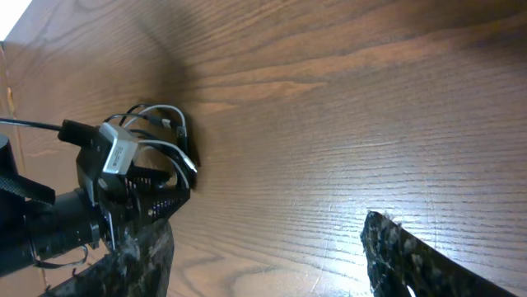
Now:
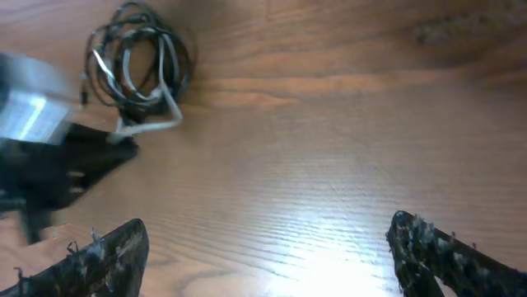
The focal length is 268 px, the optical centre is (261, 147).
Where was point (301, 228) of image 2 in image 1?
[344, 221]
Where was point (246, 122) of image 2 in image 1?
[273, 114]
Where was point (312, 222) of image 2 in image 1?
[355, 213]
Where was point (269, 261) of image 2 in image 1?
[313, 256]
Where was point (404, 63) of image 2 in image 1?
[447, 21]
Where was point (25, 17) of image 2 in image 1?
[68, 43]
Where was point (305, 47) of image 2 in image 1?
[326, 23]
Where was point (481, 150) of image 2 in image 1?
out of view
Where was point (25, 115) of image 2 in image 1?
moved
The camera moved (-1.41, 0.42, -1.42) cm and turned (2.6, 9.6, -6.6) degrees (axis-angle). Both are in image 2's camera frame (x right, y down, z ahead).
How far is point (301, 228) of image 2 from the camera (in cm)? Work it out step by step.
Same point in image 1: (344, 221)
Lens distortion: small
Corrected for the turn = (344, 221) rotated by (-2.6, -9.6, 6.6) degrees = (288, 238)
Parallax in x = 288 - 301 = -13 px
Pixels from centre = 288 - 261 = 27 px
Depth = (focal length * move right - pixels from centre * move ahead) / parallax = (268 * (-1.41) - 27 * (-1.42)) / (-13) = (-377.88 - (-38.34)) / (-13) = -339.54 / (-13) = 26.1 cm
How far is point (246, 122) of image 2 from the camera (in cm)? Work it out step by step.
Same point in image 1: (273, 114)
Lens distortion: small
Corrected for the turn = (273, 114) rotated by (-2.6, -9.6, 6.6) degrees = (231, 125)
Parallax in x = 231 - 246 = -15 px
Pixels from centre = 231 - 261 = -30 px
Depth = (focal length * move right - pixels from centre * move ahead) / parallax = (268 * (-1.41) - (-30) * (-1.42)) / (-15) = (-377.88 - 42.6) / (-15) = -420.48 / (-15) = 28.0 cm
